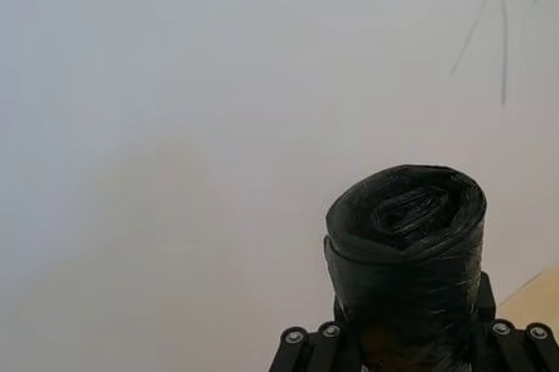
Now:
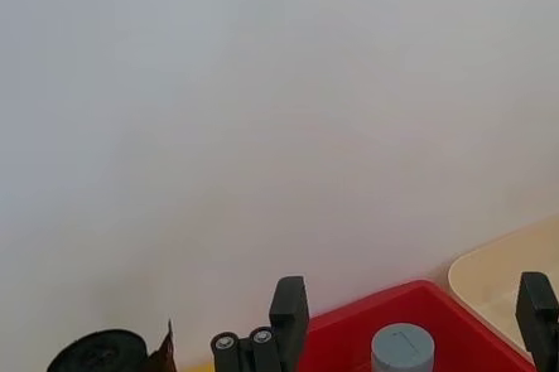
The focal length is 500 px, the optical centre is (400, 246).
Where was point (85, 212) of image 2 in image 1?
out of view
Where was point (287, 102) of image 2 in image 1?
[164, 304]
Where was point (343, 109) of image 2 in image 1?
[233, 289]
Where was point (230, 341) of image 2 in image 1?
on the gripper
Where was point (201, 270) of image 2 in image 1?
out of view
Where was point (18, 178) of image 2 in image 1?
out of view
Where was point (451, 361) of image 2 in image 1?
out of view
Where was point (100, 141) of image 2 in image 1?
out of view
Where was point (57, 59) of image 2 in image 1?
out of view
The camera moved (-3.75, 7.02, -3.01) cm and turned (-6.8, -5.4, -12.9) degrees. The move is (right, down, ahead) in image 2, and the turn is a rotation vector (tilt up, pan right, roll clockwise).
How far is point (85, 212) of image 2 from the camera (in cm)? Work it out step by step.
In image 1: out of view, so can't triangulate
Depth by eye ≈ 31.0 cm
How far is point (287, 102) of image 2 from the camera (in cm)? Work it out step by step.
In image 1: (164, 304)
Lens distortion: small
Corrected for the turn = (164, 304) rotated by (6.8, 5.4, 12.9) degrees = (219, 197)
Parallax in y = 197 − 102 = 95 px
Pixels from centre = 197 − 246 = -49 px
Depth = (focal length × move down − pixels from centre × move ahead) ÷ parallax = (500 × 7.02 − (-49) × (-3.01)) ÷ 95 = (3510 − 147.49) ÷ 95 = 3362.51 ÷ 95 = 35.4 cm
